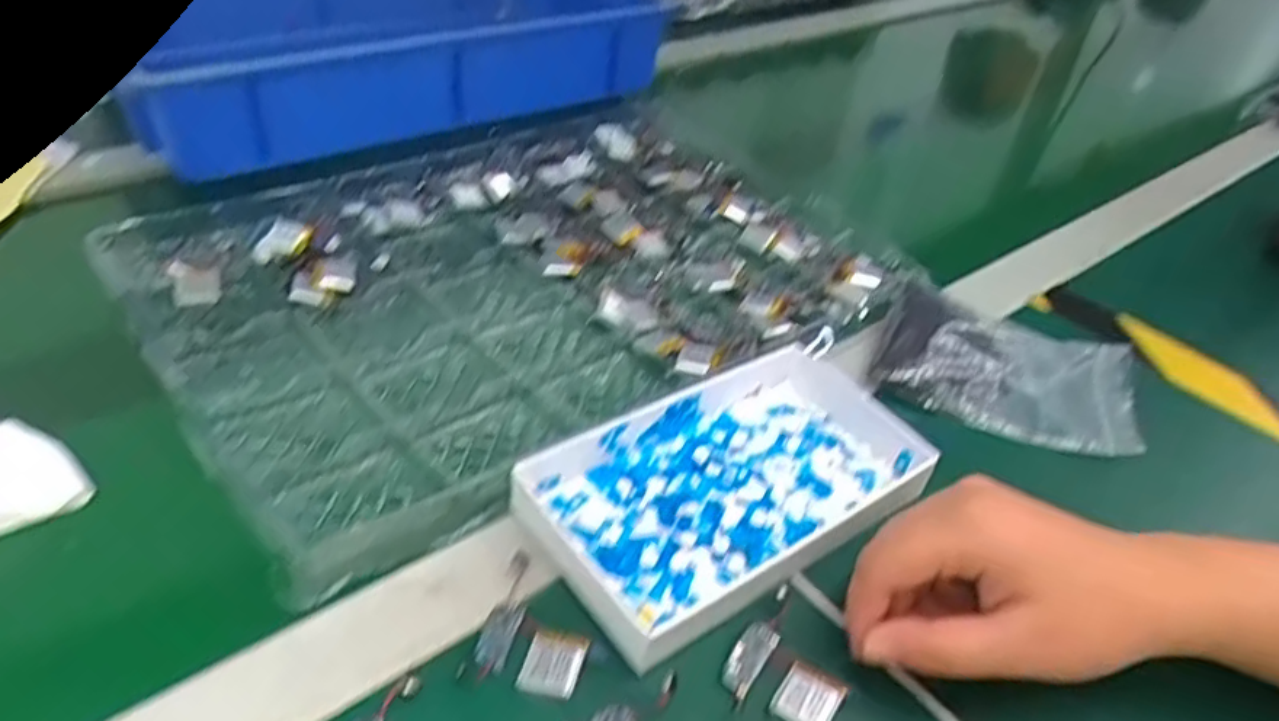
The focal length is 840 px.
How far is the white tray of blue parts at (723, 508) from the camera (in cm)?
38.3
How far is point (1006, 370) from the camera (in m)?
0.461
